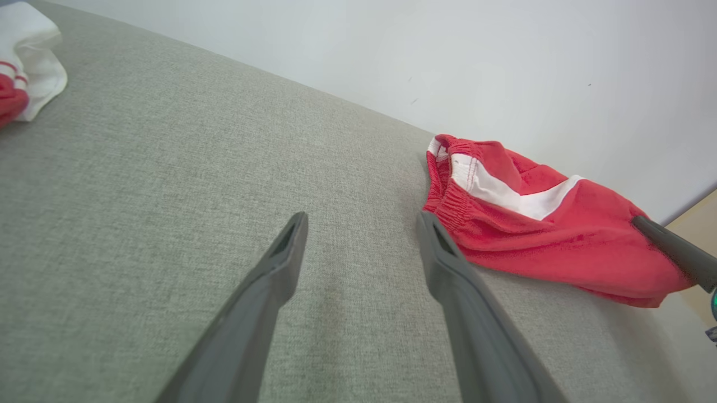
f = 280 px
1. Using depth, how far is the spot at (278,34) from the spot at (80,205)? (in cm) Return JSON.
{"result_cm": 43.8}
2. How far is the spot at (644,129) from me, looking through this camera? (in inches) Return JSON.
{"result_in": 28.2}
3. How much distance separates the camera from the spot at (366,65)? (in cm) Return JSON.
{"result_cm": 51.4}
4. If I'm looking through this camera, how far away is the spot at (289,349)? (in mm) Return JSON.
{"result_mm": 119}
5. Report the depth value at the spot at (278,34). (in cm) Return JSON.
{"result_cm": 45.9}
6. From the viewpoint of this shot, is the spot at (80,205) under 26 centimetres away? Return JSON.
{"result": true}
